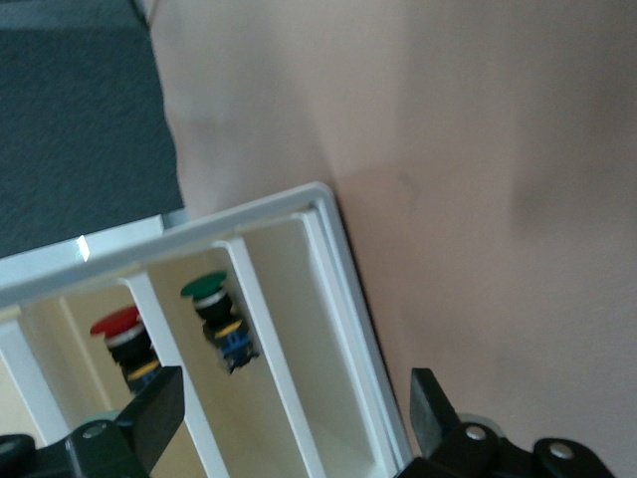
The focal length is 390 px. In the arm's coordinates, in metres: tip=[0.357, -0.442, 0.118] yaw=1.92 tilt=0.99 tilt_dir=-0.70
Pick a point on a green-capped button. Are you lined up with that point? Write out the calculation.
Green-capped button: at (219, 314)
Going straight down, the gripper lands at: (471, 281)
Error right in the picture ≈ -0.148 m
Error up in the picture ≈ -0.066 m
Picture right, in the arm's axes = (cos(yaw), sin(yaw)) = (cos(1.92), sin(1.92)) = (-0.342, 0.940)
Picture up, in the arm's axes = (-sin(yaw), cos(yaw)) = (-0.940, -0.342)
Move = error right * picture right + error up * picture up = -0.148 * (-0.342, 0.940) + (-0.066) * (-0.940, -0.342) = (0.113, -0.117) m
Goal = tip + move = (0.357, -0.442) + (0.113, -0.117) = (0.470, -0.559) m
Length of the move = sqrt(0.113^2 + (-0.117)^2) = 0.163 m
Lined up (within 0.02 m)? 0.163 >= 0.02, so no
